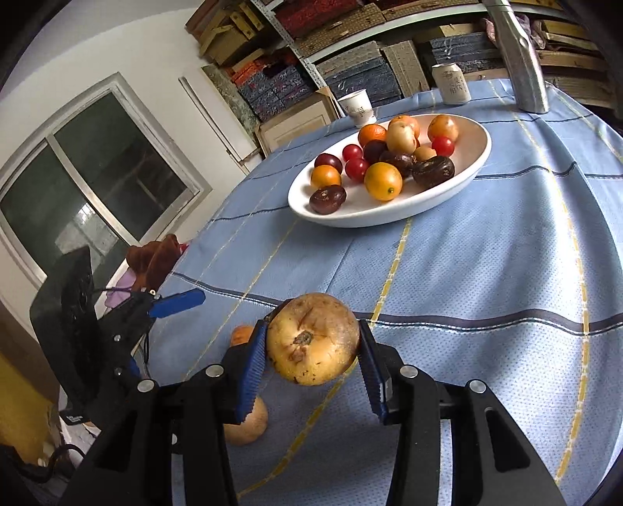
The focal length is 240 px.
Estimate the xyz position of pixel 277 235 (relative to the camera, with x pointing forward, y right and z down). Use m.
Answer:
(0.318, -0.047, -0.040)

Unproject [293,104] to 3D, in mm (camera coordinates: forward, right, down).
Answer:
(1340, -132, -1071)

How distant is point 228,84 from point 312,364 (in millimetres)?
1949

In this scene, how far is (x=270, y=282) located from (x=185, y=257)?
1.100 feet

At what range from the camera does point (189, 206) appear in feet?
4.29

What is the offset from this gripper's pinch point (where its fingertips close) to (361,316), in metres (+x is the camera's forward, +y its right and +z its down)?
(0.037, 0.034, 0.000)

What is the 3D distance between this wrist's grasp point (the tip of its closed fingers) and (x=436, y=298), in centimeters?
8.2

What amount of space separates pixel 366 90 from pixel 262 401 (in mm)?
1474

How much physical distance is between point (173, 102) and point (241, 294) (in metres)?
1.59

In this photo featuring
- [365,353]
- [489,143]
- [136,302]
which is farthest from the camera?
[136,302]

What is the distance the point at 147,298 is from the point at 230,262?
6.22 inches

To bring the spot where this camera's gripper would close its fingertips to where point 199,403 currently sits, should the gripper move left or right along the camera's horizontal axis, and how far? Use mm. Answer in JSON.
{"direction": "left", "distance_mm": 35}

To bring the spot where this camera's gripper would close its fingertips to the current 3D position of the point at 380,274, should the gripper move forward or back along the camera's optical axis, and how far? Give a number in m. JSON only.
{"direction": "forward", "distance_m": 0.055}

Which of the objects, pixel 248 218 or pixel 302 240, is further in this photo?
pixel 248 218

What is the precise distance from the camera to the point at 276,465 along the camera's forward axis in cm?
10.7

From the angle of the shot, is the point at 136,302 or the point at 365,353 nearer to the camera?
the point at 365,353

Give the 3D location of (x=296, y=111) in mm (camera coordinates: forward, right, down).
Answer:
(1281, -104, -962)

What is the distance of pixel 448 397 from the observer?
0.208 ft

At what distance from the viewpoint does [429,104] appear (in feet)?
1.31

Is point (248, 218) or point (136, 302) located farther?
point (248, 218)

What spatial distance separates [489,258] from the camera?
135mm

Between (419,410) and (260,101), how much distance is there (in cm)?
188.8

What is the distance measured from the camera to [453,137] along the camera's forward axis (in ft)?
0.72

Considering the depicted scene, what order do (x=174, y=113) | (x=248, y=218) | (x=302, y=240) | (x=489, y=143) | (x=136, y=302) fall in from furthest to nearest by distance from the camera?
(x=174, y=113)
(x=248, y=218)
(x=302, y=240)
(x=136, y=302)
(x=489, y=143)

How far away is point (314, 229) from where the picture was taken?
27.9cm

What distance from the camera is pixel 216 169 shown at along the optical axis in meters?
1.40

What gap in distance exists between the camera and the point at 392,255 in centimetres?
19.0
